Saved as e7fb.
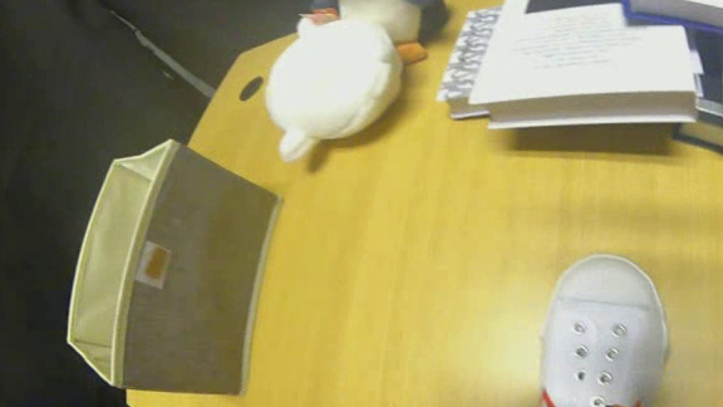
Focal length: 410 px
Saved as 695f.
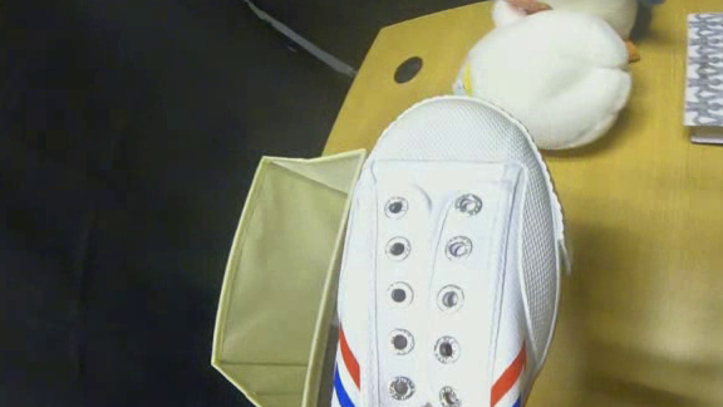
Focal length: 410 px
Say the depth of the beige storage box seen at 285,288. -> 49.1 cm
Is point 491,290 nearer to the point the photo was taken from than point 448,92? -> Yes
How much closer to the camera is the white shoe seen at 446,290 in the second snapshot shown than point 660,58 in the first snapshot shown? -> 10.6 cm
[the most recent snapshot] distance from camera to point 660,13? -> 35.8 cm
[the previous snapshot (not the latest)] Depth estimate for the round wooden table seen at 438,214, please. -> 38.5 cm
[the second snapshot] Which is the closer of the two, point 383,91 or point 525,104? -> Point 525,104
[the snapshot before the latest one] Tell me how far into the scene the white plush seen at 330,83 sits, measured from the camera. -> 41.7 cm
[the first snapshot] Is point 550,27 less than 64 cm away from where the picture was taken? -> Yes
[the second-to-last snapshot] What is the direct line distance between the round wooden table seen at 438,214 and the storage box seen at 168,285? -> 28.6 cm
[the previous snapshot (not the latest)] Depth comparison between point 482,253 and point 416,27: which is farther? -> Point 416,27
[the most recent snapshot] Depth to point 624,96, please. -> 28.2 cm
